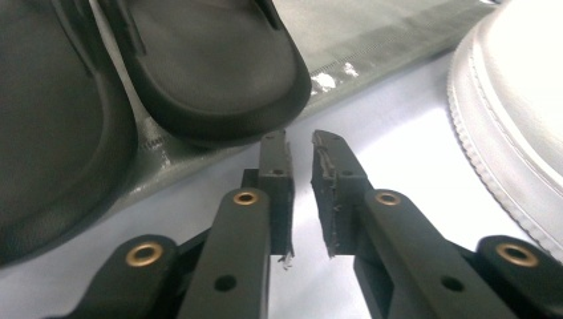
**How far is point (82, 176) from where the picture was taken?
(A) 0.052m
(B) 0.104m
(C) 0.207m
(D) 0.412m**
B

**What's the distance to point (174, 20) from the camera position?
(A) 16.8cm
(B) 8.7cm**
A

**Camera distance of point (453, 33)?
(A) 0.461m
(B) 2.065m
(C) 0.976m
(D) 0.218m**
D

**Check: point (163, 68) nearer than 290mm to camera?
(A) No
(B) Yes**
B

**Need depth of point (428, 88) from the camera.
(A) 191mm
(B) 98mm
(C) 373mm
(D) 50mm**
A

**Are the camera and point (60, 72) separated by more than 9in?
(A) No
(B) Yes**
A

